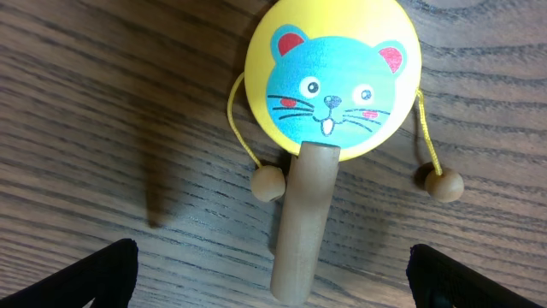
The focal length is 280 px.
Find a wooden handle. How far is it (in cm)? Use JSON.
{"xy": [314, 168], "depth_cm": 8.3}
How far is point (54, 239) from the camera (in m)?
0.109
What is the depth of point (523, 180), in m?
0.103
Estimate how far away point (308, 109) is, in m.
0.080
